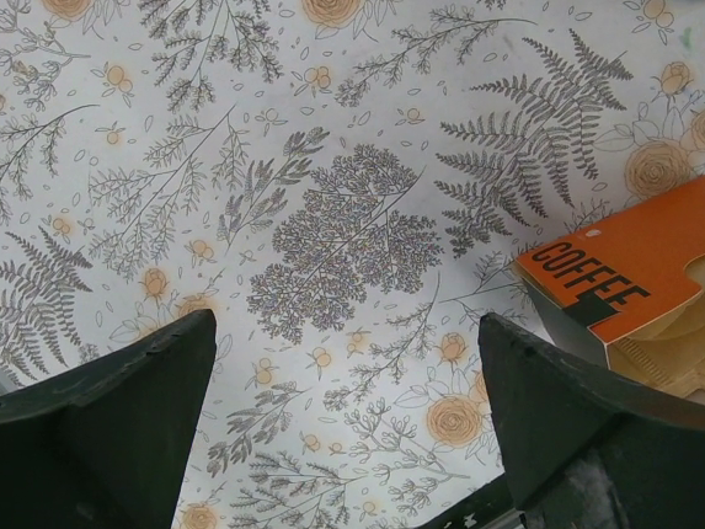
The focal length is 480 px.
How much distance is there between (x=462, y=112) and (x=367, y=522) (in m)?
0.31

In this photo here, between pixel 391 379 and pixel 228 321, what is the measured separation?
127 millimetres

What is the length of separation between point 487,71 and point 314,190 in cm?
13.6

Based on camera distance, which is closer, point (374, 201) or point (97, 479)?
point (97, 479)

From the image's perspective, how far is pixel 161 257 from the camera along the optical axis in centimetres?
34.9

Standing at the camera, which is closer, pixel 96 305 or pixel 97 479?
pixel 97 479

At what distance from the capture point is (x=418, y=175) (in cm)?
31.9

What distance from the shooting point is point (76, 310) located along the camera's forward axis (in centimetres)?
36.4

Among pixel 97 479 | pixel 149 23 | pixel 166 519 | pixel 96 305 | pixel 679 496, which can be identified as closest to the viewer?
pixel 679 496

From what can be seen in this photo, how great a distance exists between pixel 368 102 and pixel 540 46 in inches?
4.45

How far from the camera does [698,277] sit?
0.21 metres

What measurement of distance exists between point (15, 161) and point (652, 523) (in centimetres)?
41.8

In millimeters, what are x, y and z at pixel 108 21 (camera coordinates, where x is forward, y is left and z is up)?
(321, 166, 166)

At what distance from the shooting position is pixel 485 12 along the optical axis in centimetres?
29.7

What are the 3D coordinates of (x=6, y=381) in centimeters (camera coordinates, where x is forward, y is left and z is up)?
(38.2, 27.8, -9.5)

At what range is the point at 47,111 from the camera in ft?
1.10

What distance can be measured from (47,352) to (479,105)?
371 millimetres

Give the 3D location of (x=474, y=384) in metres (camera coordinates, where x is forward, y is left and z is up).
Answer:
(0.343, -0.087, -0.085)

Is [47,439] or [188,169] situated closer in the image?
[47,439]

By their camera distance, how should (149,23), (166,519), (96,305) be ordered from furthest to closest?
(96,305)
(149,23)
(166,519)

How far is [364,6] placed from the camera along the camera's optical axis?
30.3 centimetres

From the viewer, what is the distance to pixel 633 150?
303 millimetres

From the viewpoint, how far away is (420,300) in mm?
335
